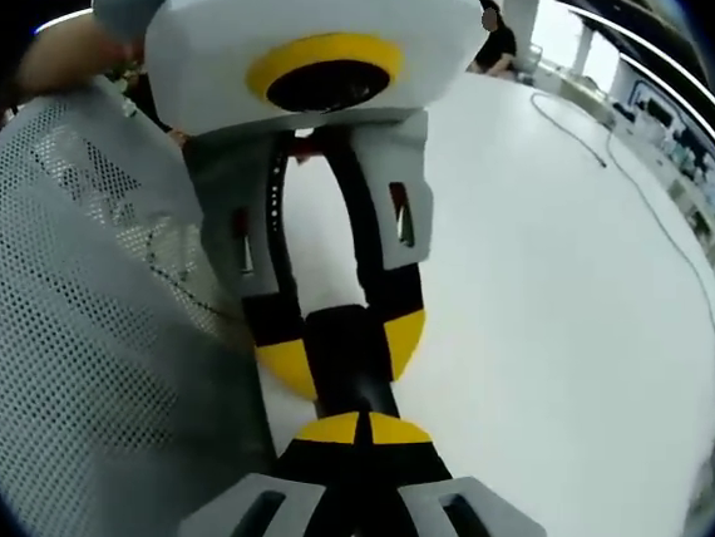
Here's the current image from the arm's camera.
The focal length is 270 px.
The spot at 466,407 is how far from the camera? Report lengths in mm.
Roughly 132 millimeters.
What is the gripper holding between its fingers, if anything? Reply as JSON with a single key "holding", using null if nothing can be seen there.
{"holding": null}
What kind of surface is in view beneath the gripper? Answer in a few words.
A plain white tabletop
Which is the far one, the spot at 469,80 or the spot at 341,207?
The more distant is the spot at 469,80.
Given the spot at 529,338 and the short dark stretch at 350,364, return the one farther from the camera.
I'd go with the spot at 529,338.
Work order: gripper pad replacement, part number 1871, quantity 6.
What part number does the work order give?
The work order gives part number 1871.
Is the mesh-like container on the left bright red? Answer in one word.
No
